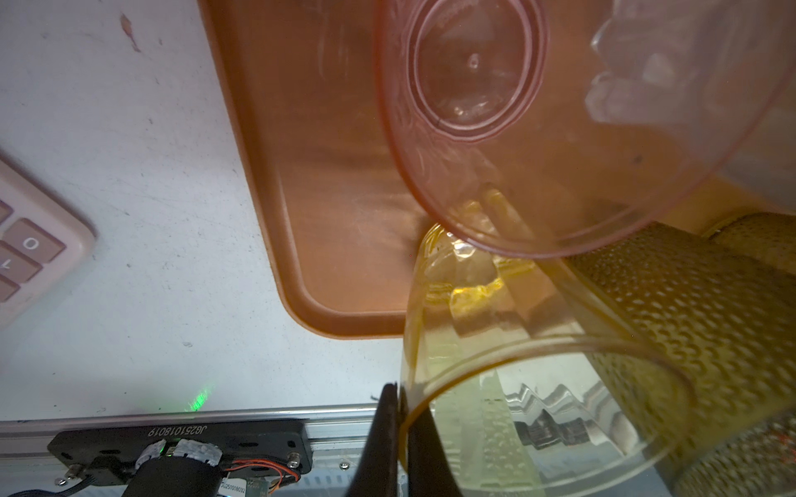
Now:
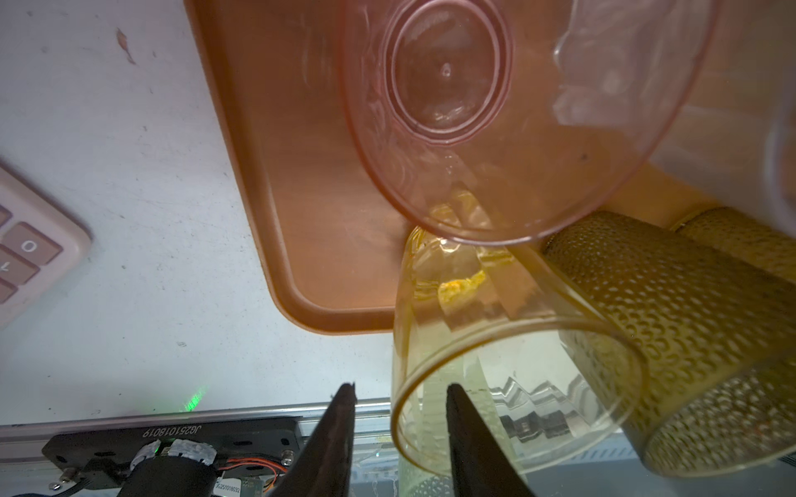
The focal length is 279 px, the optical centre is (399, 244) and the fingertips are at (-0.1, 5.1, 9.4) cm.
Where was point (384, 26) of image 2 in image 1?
[410, 11]
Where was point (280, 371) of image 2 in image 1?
[288, 373]
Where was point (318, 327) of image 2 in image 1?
[327, 331]
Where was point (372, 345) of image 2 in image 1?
[382, 349]
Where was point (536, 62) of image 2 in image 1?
[573, 52]
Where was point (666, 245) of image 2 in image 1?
[698, 254]
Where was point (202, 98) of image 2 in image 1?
[211, 89]
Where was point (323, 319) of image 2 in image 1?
[333, 322]
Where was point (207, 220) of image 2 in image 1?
[214, 219]
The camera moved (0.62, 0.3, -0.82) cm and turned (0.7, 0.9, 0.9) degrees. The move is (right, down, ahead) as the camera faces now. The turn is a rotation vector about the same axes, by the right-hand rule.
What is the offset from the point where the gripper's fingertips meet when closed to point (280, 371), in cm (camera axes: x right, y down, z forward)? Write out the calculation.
Match in image 1: (288, 373)
Lens distortion: small
Corrected for the turn = (288, 373) rotated by (-0.7, -0.9, -0.9) degrees = (284, 380)
Parallax in y = 380 - 371 = 9 px, too small to triangulate
Depth ~ 21.2 cm
Right of the camera ~ -9.0 cm
Down from the camera ~ 9.0 cm
Offset = (right, down, depth) - fingertips = (-9.0, 9.0, 21.2) - (-0.1, 5.1, 9.4) = (-8.9, 3.9, 11.8) cm
Between the fingers? no
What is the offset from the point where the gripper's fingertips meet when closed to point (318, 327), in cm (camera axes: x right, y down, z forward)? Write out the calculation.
Match in image 1: (327, 331)
Lens distortion: small
Corrected for the turn = (327, 331) rotated by (-0.7, -0.9, -0.9) degrees = (323, 336)
Parallax in y = 336 - 327 = 9 px, too small to triangulate
Depth ~ 17.6 cm
Right of the camera ~ -5.1 cm
Down from the camera ~ 4.9 cm
Offset = (right, down, depth) - fingertips = (-5.1, 4.9, 17.6) - (-0.1, 5.1, 9.4) = (-5.0, -0.2, 8.2) cm
Between the fingers? no
